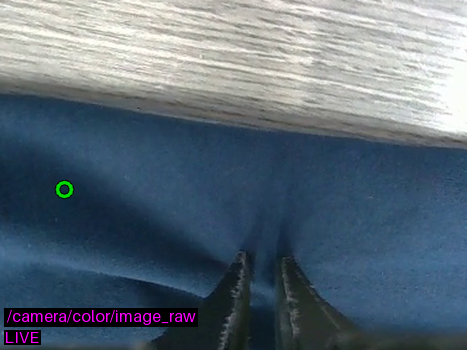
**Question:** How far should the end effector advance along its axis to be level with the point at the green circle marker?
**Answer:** 9 millimeters

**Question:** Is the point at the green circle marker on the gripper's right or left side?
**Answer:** left

